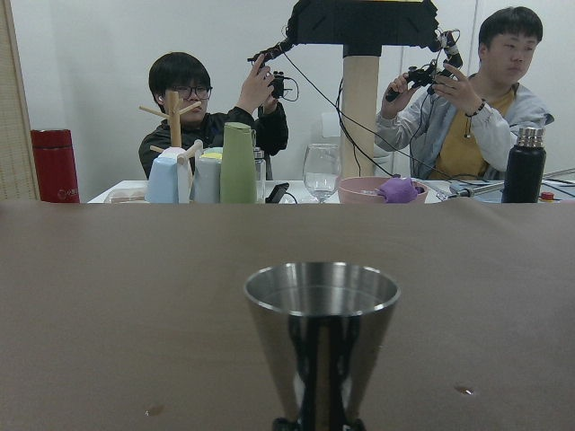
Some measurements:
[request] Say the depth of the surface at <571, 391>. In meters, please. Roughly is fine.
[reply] Roughly 0.28m.
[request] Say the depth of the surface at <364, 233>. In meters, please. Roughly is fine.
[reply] Roughly 0.59m.
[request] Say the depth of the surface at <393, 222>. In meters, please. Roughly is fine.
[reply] Roughly 0.64m.
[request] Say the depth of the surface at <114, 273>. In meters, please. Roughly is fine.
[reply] Roughly 0.46m.
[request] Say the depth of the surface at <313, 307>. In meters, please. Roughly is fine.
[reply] Roughly 0.19m.
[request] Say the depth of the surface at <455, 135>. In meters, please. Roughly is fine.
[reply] Roughly 1.65m.
